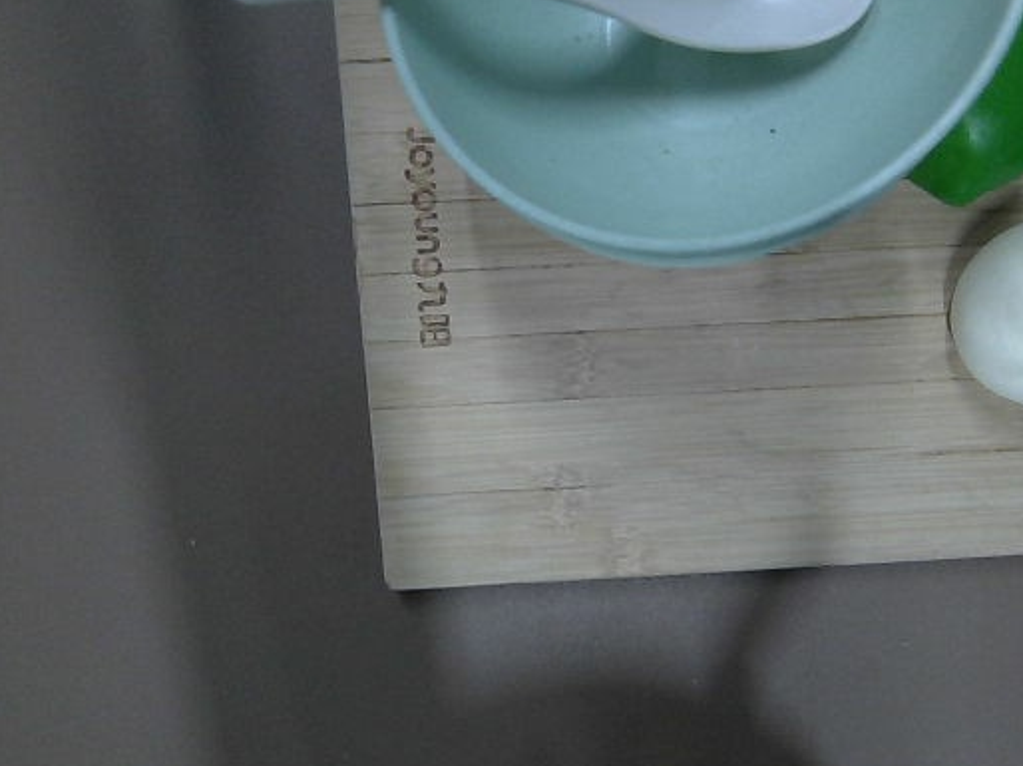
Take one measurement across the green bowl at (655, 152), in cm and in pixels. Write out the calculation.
Actual size ~ 11.9 cm
Opposite edges: (399, 68), (994, 68)
Size in the image = 994 - 399 = 595 px
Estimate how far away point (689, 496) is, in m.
0.312
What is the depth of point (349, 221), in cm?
30.7
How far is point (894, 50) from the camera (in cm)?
21.4
